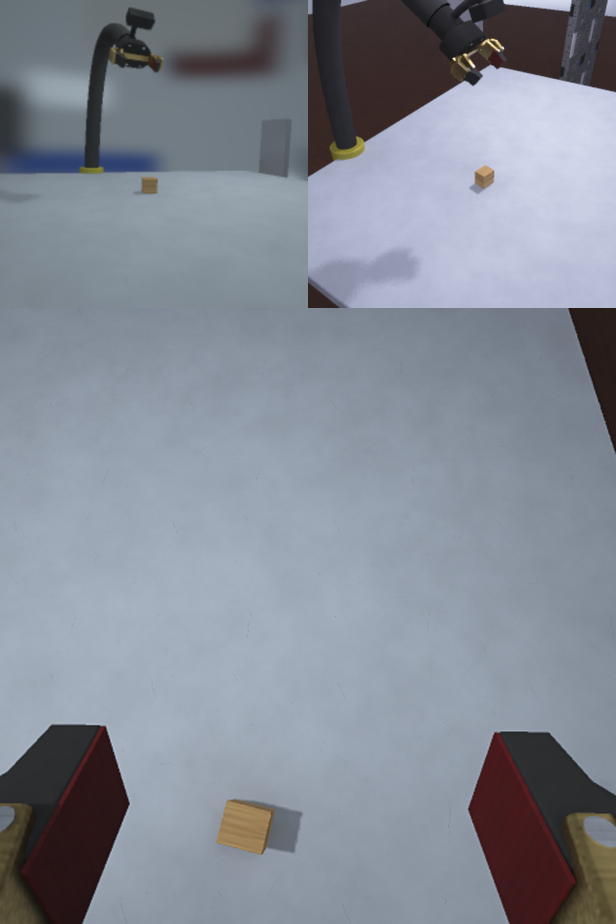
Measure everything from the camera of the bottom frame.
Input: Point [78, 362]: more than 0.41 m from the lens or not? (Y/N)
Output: Y
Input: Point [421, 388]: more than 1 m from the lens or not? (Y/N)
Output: N
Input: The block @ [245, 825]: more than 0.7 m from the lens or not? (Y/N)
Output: N
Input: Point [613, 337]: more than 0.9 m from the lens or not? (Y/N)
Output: Y
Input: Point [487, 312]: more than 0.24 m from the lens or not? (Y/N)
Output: Y
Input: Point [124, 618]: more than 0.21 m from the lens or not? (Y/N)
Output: Y
